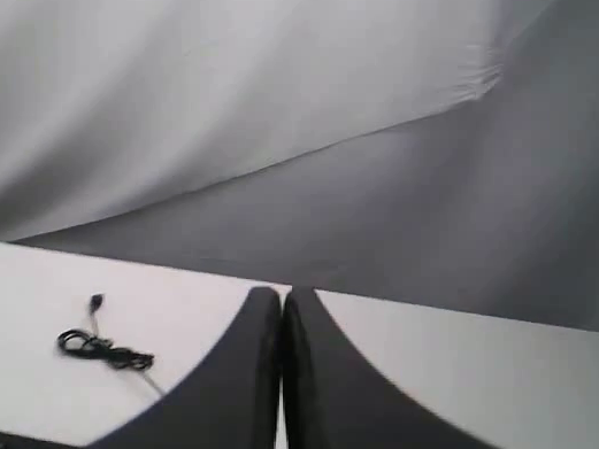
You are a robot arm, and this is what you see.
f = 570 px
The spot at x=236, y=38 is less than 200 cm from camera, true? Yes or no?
yes

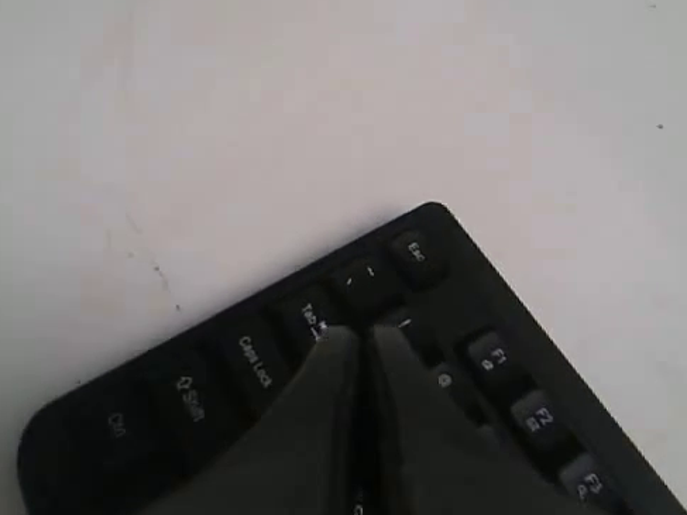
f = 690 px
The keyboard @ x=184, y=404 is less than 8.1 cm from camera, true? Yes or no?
no

